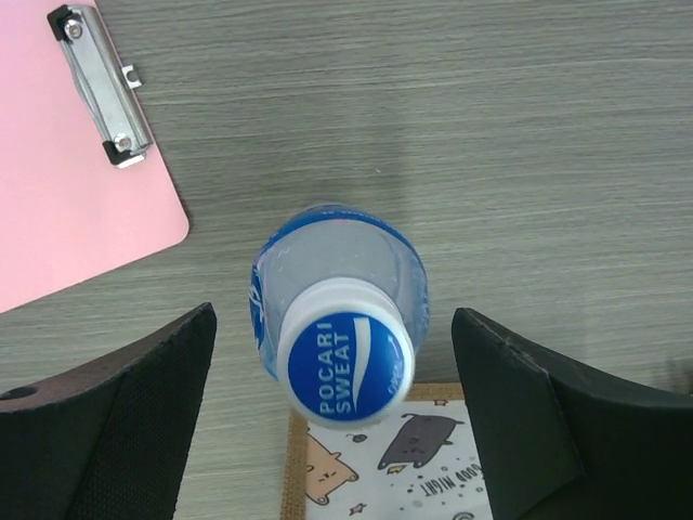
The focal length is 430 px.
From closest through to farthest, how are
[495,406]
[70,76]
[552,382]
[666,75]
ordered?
[552,382], [495,406], [70,76], [666,75]

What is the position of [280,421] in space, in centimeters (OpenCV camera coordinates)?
(-4.8, 11.6, 30.7)

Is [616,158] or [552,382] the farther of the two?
[616,158]

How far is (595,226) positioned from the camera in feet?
0.980

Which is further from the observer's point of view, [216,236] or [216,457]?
[216,457]

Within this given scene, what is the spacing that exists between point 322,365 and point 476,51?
26.4cm

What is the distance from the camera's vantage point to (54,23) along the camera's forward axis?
0.840ft

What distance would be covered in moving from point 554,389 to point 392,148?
22.7 cm

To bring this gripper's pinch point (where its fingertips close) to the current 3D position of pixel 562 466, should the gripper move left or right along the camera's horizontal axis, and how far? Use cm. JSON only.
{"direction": "right", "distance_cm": 4.3}

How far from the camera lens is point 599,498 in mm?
70

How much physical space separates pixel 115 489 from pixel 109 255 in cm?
23.7

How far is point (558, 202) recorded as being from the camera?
295 mm

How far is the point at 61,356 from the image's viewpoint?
0.957 ft

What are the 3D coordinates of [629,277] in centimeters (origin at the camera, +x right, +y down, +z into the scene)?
(20.5, 1.1, 30.6)

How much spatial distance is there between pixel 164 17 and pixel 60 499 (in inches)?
11.16

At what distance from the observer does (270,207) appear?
0.934ft

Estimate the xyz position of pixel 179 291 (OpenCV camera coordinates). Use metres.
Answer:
(-0.115, 0.020, 0.289)

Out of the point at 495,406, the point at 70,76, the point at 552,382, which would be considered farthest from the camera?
the point at 70,76

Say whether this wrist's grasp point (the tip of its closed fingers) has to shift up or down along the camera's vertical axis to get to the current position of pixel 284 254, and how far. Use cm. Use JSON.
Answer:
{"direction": "up", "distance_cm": 2.1}

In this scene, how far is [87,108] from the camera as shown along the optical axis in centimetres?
26.8

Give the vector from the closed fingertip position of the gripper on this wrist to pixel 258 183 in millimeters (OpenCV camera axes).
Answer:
(-56, -70, 133)

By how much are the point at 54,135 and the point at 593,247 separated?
1.220 ft

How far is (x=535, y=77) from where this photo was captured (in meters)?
0.282

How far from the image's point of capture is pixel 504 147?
0.287 m

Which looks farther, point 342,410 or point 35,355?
point 35,355

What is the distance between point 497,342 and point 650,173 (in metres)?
0.269

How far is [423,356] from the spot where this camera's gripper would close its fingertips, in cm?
17.5
